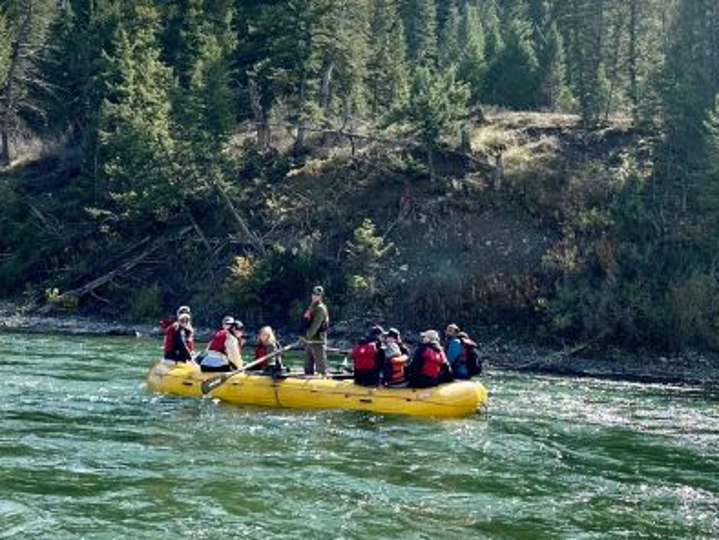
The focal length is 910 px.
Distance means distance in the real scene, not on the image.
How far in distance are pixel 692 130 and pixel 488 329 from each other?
9291 millimetres

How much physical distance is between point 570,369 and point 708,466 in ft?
42.5

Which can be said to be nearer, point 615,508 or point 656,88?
point 615,508

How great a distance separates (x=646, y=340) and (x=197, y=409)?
1533 centimetres

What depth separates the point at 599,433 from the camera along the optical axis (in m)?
15.3

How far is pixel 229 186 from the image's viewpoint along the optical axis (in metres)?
36.3

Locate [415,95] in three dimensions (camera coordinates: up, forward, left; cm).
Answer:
(670, 3458, -217)

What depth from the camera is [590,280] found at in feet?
94.7

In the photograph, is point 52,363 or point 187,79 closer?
point 52,363

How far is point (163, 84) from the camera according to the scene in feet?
126

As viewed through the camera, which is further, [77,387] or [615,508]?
[77,387]

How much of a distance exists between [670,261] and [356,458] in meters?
18.3

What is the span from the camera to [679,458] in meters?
13.4

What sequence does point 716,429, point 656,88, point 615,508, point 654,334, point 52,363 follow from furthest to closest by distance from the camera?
point 656,88
point 654,334
point 52,363
point 716,429
point 615,508

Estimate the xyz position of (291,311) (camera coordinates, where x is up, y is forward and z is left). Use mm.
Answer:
(-1422, 33197, 2375)

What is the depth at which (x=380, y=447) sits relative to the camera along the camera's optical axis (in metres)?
13.9

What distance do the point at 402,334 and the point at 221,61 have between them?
1456 centimetres

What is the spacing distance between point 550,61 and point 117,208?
22.9 metres

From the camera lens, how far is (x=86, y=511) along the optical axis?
999 centimetres

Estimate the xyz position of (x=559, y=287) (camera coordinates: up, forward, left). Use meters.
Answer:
(-0.54, 28.76, -6.39)

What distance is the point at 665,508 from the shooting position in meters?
10.6

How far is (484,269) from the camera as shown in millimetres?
31028

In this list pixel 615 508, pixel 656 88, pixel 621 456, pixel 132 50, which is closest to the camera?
pixel 615 508
